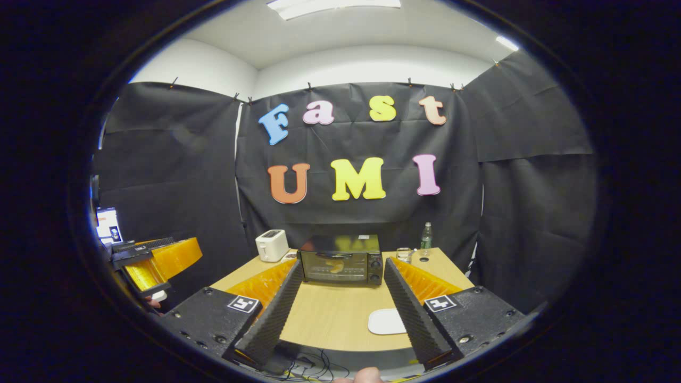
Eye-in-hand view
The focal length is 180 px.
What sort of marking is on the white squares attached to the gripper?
Each white square has a blocky black-and-white pattern, like a printed marker code.
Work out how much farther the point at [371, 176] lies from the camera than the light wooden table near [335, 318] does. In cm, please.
68.1 centimeters
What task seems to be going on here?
A gripper is facing a small oven on a table, perhaps to do something with it, though the exact task isn't clear.
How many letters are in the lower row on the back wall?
There are three letters in the lower row.
